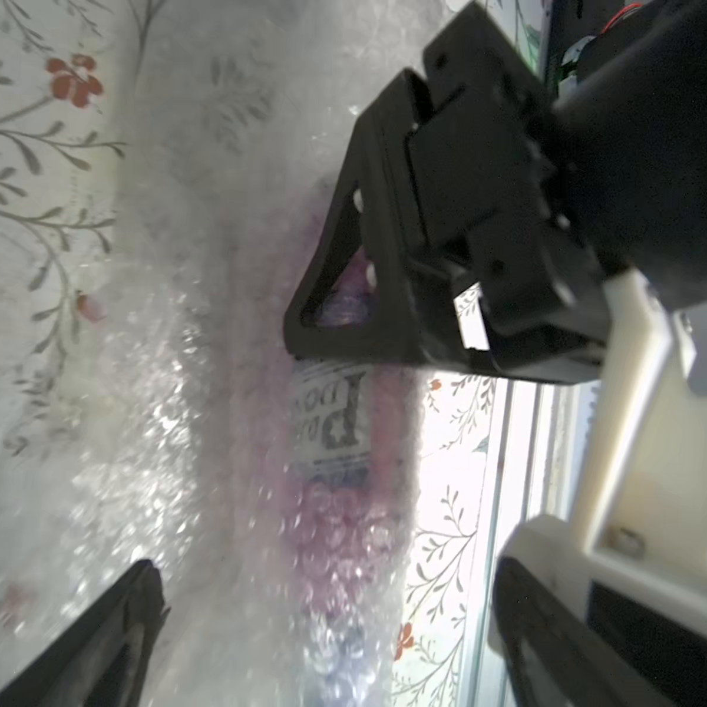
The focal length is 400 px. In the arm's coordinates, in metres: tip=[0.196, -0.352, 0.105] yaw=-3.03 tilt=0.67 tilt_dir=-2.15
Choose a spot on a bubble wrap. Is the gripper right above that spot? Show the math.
Bubble wrap: pixel (188, 467)
Going straight down, the gripper lands at: (232, 480)
Gap right in the image ~ -0.019 m
Gap up in the image ~ 0.008 m
Image right, in the arm's axes = (cos(yaw), sin(yaw)) = (cos(-3.03), sin(-3.03)) = (-0.994, -0.111)
Image up, in the arm's axes = (-sin(yaw), cos(yaw)) = (0.111, -0.994)
Move = gap right * image right + gap up * image up = -0.019 * (-0.994, -0.111) + 0.008 * (0.111, -0.994) = (0.020, -0.006) m
Goal = tip + move = (0.196, -0.352) + (0.020, -0.006) = (0.216, -0.358) m
Length of the move = sqrt(0.020**2 + (-0.006)**2) = 0.021 m
Lined up (within 0.02 m)? 0.021 >= 0.02, so no
